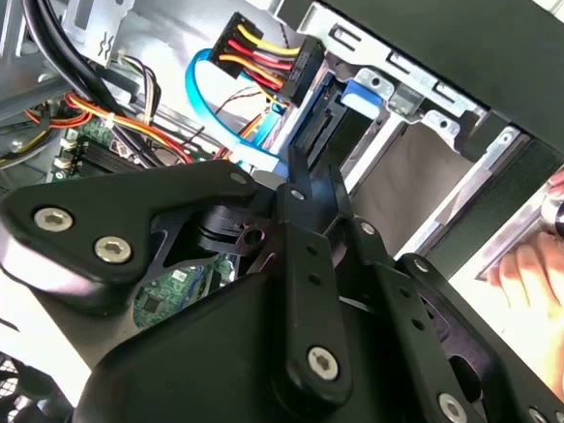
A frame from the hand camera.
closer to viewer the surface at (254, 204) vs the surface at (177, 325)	the surface at (177, 325)
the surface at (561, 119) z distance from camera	0.15 m
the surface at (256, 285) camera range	0.08 m
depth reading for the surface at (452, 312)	0.10 m
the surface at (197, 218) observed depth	0.11 m
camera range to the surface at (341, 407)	0.06 m
